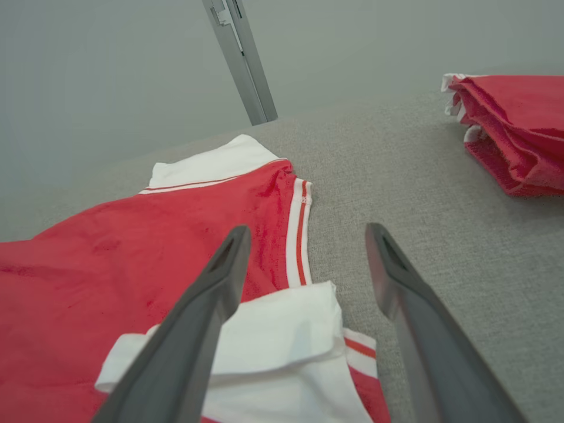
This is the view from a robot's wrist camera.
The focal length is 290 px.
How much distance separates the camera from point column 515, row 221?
17.7 centimetres

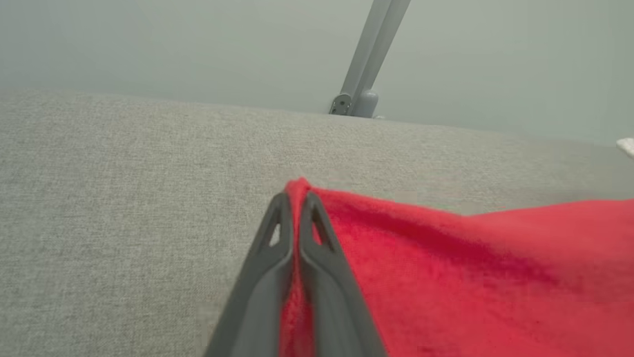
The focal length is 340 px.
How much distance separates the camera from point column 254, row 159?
24.1 centimetres

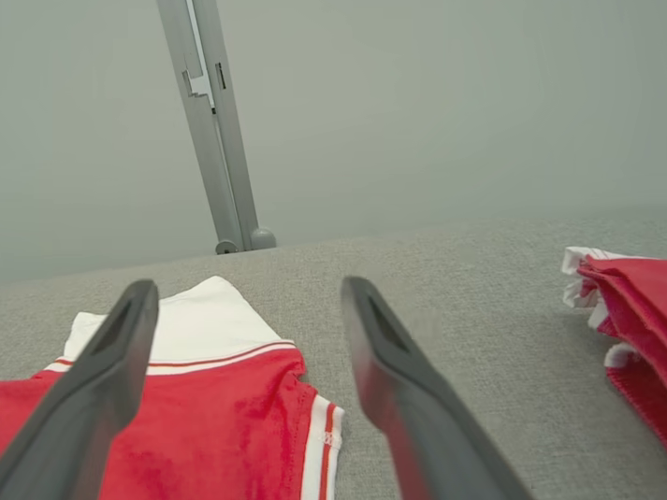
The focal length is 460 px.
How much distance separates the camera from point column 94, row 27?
57.6 centimetres

